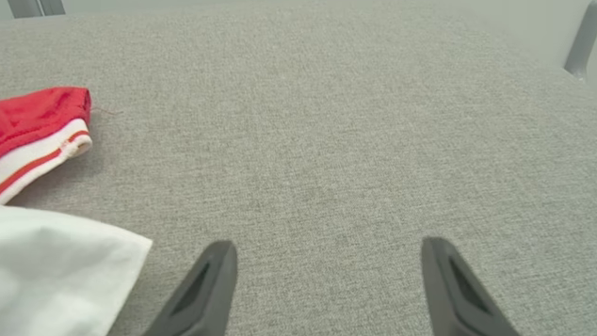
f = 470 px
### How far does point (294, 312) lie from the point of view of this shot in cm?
Maybe 18.4 centimeters.

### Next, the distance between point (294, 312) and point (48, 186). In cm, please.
That's roughly 13.9 centimeters.

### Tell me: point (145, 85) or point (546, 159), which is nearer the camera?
That would be point (546, 159).

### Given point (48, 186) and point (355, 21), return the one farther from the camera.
Point (355, 21) is farther.

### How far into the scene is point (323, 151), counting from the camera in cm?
Somewhere near 26.1 centimeters.

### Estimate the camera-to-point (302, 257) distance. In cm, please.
About 20.4 centimeters from the camera.

